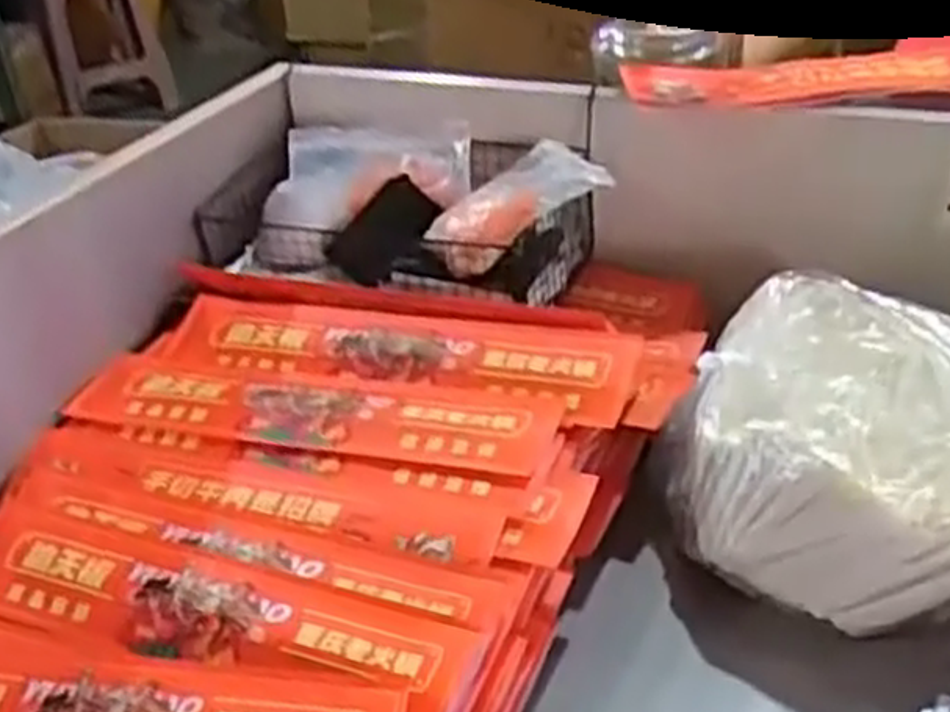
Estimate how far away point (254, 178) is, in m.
0.833
